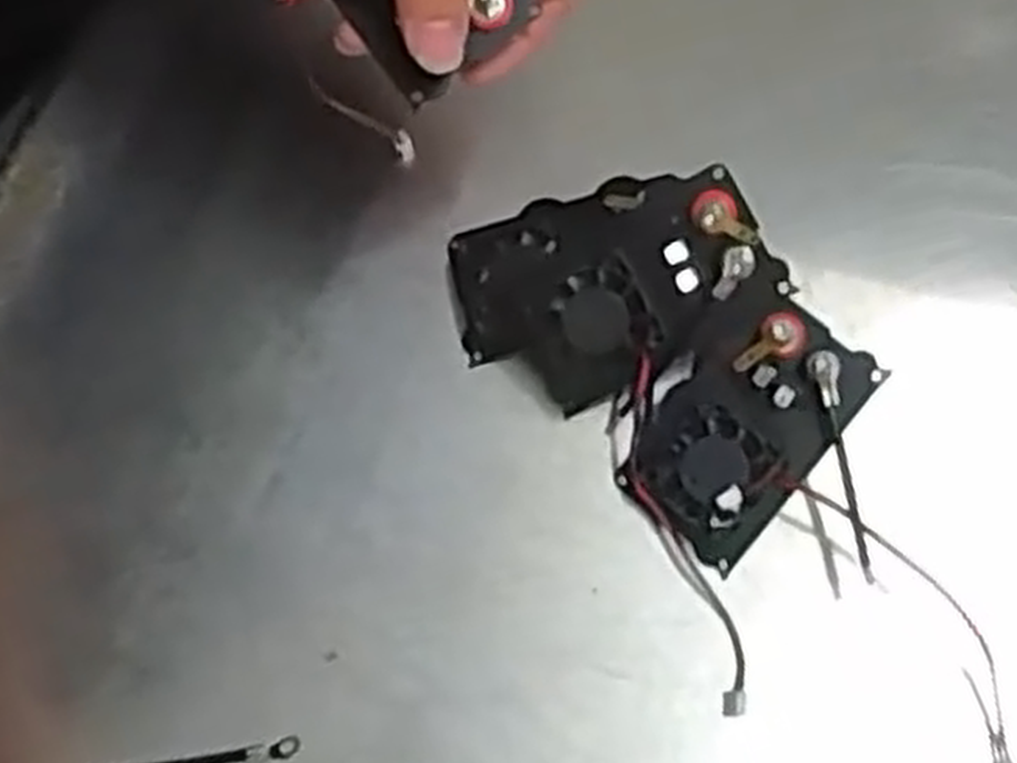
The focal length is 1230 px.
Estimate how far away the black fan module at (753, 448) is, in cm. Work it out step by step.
Edge pixels: (821, 322), (675, 532)
Actual size ≈ 9.1 cm
Size in the image = √((821 - 675)² + (532 - 322)²) = 256 px
Distance = focal length · actual size / size in the image = 1230 · 9.1 / 256 = 43.7 cm
